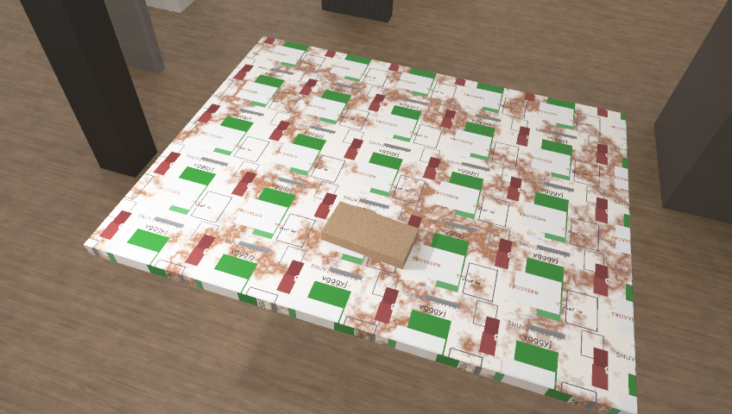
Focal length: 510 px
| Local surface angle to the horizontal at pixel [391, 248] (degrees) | 0° |
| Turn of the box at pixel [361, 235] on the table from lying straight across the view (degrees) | 23° |
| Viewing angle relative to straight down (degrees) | 41° |
